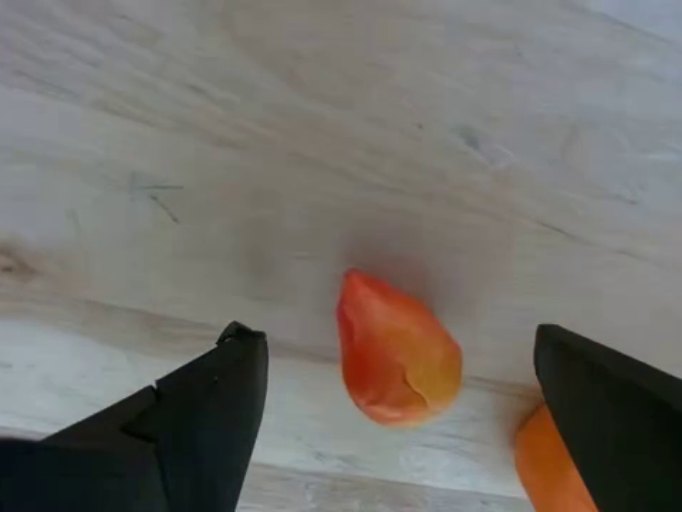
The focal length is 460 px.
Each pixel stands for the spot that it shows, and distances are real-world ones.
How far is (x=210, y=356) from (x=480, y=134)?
0.07m

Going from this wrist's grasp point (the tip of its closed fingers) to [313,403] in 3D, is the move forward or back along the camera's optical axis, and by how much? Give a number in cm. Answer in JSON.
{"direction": "forward", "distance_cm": 2.0}

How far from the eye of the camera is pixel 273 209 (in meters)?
0.10

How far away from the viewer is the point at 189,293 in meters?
0.11

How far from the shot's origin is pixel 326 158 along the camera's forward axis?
0.324 feet

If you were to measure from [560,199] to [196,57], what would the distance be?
8.4 centimetres

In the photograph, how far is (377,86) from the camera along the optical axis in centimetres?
9.3

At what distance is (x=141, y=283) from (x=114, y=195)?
0.02m

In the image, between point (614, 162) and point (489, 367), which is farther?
point (489, 367)

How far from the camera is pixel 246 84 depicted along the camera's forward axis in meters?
0.09

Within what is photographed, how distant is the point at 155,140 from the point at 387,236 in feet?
0.18

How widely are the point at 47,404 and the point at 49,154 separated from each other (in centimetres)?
7.0

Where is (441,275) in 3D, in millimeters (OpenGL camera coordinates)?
(25, -5, -112)

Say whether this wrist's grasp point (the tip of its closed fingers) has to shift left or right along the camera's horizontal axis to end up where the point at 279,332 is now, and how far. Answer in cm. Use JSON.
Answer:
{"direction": "left", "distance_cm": 3.0}

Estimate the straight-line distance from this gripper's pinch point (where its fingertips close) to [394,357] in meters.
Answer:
0.01

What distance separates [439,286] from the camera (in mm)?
114

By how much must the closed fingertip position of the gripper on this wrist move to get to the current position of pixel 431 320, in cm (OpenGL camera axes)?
(0.7, 0.5, 0.4)

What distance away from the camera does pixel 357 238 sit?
0.351 ft

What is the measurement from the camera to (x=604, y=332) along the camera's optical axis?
0.12 m

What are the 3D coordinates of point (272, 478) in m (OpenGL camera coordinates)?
(-0.021, -0.069, -0.142)

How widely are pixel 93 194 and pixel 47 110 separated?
0.059 ft

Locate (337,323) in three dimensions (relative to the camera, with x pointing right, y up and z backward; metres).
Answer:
(-0.001, -0.017, -0.117)

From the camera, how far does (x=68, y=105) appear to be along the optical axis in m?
0.09

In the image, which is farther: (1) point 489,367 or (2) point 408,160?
(1) point 489,367

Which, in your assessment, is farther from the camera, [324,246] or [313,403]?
[313,403]
